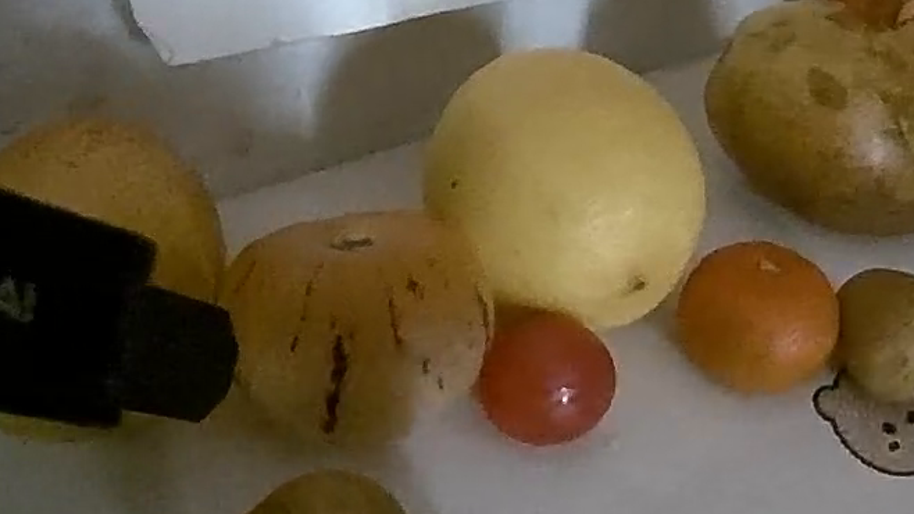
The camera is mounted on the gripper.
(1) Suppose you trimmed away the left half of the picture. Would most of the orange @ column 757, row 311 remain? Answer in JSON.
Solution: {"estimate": "yes"}
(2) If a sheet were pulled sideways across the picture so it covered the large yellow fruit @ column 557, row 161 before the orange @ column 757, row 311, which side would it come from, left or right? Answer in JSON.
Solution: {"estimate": "left"}
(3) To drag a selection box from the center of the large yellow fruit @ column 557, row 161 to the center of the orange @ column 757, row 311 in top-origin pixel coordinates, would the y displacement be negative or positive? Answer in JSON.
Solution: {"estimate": "positive"}
